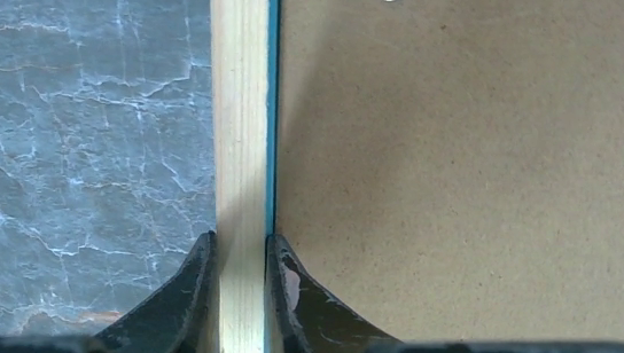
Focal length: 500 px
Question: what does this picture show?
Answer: a gripper's two dark fingers on either side of a light wooden strip, between a cracked blue-grey surface and a brown speckled one.

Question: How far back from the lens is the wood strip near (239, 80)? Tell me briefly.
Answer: Somewhere near 5.6 inches.

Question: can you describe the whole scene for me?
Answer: a pale wooden strip with a teal edge runs up and down the view, with the dark jaws of a gripper on either side of it near the bottom. to the left is a blue-grey surface with white cracks like stone, and to the right is a plain brown board-like surface with small dark specks. a soft shadow falls across part of the brown area.

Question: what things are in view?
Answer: wooden strip, teal edge, gripper fingers, blue-grey cracked surface, brown board

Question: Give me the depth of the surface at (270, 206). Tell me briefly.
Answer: Roughly 6.2 inches.

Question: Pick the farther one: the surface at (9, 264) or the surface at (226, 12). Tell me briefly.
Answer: The surface at (9, 264), I'd say.

